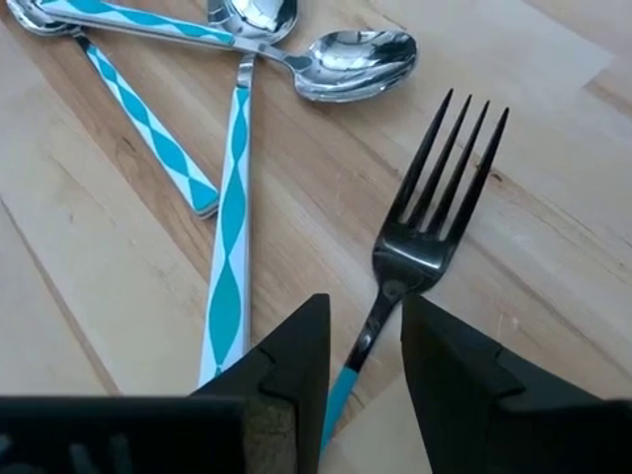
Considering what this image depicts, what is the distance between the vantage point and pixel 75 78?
19.7 cm

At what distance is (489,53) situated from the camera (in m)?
0.168

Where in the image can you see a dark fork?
(411, 253)

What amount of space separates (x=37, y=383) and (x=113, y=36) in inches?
6.13

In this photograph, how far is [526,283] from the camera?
134 mm

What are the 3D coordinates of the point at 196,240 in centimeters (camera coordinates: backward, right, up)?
(-15.8, -4.4, -0.1)

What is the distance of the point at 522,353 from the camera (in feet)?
0.418

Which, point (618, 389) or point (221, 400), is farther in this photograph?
point (618, 389)

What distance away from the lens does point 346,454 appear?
0.125 meters

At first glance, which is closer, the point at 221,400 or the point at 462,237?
the point at 221,400

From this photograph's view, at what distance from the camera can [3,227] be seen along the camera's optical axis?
6.82 inches

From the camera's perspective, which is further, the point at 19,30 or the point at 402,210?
the point at 19,30

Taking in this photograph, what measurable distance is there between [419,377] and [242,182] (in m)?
0.094

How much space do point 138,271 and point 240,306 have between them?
0.046 metres

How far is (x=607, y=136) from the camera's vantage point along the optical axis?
14.8cm

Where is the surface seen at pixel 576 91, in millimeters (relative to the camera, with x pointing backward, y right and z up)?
(-156, 98, 55)

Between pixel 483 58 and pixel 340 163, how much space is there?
7.3cm

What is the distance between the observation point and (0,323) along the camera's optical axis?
0.158 meters
